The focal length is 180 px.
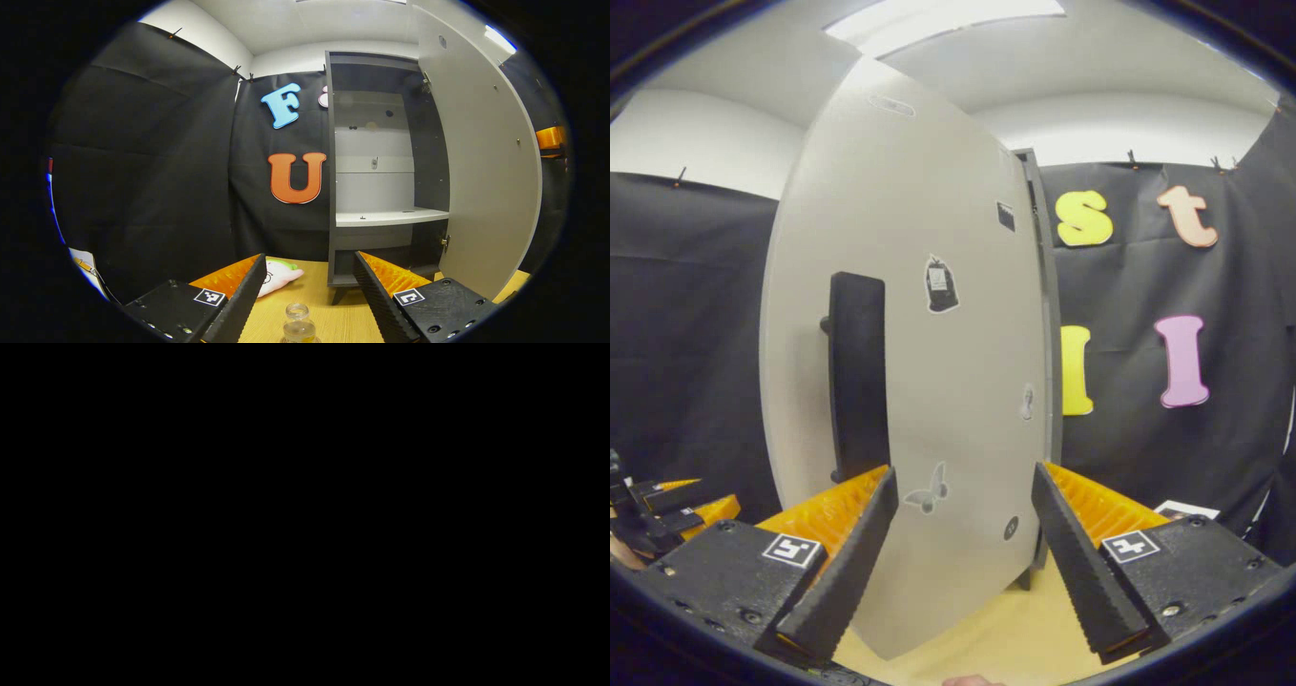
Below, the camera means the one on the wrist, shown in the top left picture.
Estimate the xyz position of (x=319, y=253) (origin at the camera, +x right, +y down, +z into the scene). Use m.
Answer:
(0.071, 0.491, 0.826)

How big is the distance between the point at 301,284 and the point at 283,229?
392 millimetres

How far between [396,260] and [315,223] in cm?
46.7

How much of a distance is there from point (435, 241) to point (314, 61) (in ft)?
6.456

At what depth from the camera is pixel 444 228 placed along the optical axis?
14.31 inches

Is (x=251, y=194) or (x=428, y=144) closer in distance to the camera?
(x=428, y=144)

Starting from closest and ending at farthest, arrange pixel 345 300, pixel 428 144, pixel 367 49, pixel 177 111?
pixel 345 300
pixel 428 144
pixel 177 111
pixel 367 49

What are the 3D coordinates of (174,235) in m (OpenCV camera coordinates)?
(-0.655, 0.345, 0.630)

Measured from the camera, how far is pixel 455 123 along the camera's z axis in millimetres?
329

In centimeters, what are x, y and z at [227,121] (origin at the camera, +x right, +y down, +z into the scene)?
(-48.7, -36.0, 97.9)

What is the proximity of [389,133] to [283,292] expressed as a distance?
833 millimetres

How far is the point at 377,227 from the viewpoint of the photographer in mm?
619

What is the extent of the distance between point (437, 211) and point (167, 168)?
1119 millimetres

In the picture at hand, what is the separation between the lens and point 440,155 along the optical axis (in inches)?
16.88

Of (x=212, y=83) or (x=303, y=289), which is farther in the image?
(x=212, y=83)

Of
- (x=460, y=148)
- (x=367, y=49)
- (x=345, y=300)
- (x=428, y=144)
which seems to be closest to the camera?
(x=460, y=148)

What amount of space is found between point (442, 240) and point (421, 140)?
1.393ft

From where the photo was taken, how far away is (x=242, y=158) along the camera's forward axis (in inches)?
38.35

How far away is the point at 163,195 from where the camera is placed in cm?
62.8

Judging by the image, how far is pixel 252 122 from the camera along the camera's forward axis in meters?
1.018

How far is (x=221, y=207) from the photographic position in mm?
900

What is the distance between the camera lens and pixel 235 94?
1029 mm

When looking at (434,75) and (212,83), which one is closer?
(434,75)
